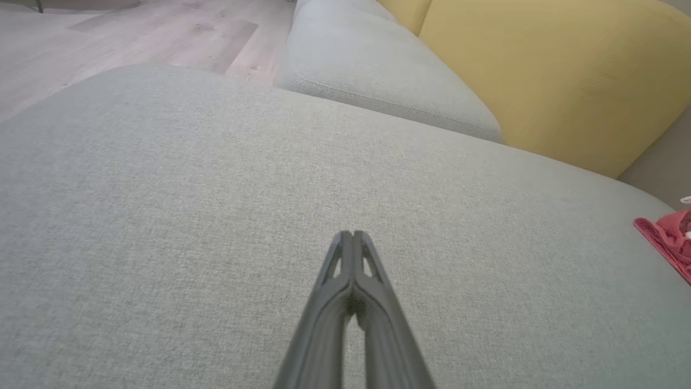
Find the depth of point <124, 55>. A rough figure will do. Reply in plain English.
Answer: The camera sees point <124, 55> at a depth of 1.23 m.
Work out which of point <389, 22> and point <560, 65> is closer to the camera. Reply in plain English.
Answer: Looking at point <389, 22> and point <560, 65>, the camera sits closer to point <560, 65>.
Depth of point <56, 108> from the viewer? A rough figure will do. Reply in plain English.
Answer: Along the camera's viewing axis, point <56, 108> is 0.28 m out.
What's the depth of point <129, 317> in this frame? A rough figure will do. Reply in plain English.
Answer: Looking through the camera, point <129, 317> is about 0.15 m away.
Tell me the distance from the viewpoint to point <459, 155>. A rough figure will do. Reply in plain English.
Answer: Judging by eye, point <459, 155> is 0.39 m from the camera.
